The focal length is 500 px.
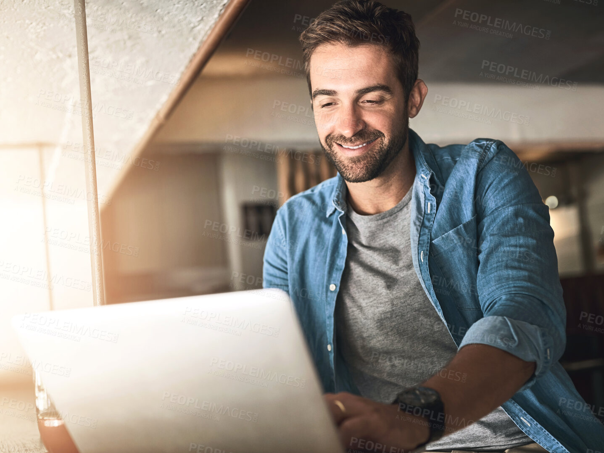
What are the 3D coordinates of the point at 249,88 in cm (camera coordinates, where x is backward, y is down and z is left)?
(-473, -131, 50)

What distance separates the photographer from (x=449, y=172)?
4.87 feet

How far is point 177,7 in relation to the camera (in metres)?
1.46

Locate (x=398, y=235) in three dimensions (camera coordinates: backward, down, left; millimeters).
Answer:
(-1470, 26, -279)

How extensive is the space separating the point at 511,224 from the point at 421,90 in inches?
25.9

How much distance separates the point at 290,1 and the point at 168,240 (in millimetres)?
3171

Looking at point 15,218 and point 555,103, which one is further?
point 555,103

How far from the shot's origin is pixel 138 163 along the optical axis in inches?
208

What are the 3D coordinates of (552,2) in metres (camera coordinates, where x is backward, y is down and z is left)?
(-3.36, -1.46, -1.63)

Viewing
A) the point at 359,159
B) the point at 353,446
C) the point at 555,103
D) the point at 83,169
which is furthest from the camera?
the point at 555,103

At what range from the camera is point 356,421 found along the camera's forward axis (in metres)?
0.67

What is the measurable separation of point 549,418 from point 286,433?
2.76 ft

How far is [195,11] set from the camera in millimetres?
1494

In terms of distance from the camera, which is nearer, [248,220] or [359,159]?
[359,159]

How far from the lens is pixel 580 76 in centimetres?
478

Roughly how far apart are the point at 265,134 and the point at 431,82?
5.23ft

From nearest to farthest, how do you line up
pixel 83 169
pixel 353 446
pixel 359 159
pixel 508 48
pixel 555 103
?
pixel 353 446 < pixel 359 159 < pixel 83 169 < pixel 508 48 < pixel 555 103

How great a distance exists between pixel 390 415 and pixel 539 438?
0.73 meters

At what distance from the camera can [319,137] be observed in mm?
1579

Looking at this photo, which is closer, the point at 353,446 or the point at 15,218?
the point at 353,446

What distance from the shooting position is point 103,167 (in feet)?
13.5

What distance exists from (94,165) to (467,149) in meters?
1.03

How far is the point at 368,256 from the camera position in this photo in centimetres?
148
